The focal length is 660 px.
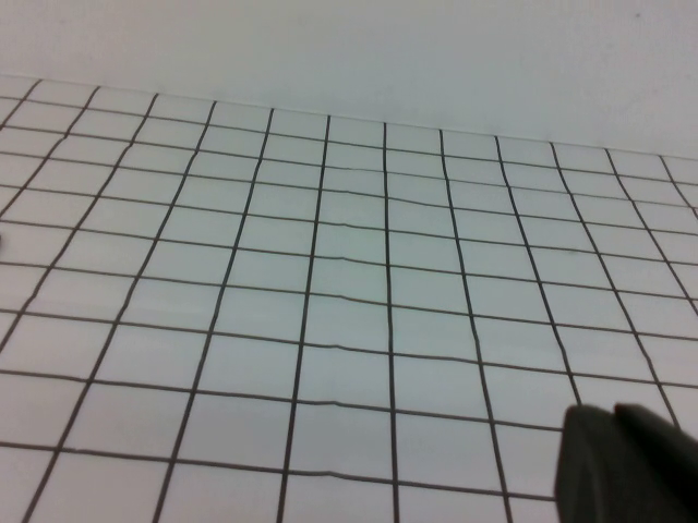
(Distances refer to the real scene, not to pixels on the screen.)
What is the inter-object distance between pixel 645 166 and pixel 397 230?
32.0cm

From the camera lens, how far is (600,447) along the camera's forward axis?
9.9cm

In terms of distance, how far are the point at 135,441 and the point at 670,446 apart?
11.51 inches

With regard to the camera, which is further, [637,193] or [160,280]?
[637,193]

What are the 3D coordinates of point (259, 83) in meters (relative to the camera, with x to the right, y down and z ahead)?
(-0.084, -0.184, 0.634)

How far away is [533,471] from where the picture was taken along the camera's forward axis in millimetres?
365

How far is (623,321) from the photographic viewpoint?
480mm

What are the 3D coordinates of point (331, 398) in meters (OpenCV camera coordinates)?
(-0.009, 0.071, 0.381)

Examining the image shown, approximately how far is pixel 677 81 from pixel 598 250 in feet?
0.71

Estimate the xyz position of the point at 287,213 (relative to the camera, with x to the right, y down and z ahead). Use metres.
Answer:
(-0.046, -0.049, 0.515)

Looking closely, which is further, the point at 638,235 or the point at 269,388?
the point at 638,235

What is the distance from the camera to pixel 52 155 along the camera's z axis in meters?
0.52

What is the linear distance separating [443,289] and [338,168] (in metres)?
0.17

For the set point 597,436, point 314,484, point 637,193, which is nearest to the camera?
point 597,436

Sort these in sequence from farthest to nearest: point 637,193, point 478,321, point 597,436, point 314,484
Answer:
1. point 637,193
2. point 478,321
3. point 314,484
4. point 597,436

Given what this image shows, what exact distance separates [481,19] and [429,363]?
34.2cm

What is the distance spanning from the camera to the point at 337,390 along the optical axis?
15.24 inches

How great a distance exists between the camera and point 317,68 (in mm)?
623

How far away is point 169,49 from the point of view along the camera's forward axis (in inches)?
24.08

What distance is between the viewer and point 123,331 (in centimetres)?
39.4

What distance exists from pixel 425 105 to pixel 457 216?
15.2cm

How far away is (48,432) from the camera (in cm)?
33.4

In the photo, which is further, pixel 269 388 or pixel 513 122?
pixel 513 122
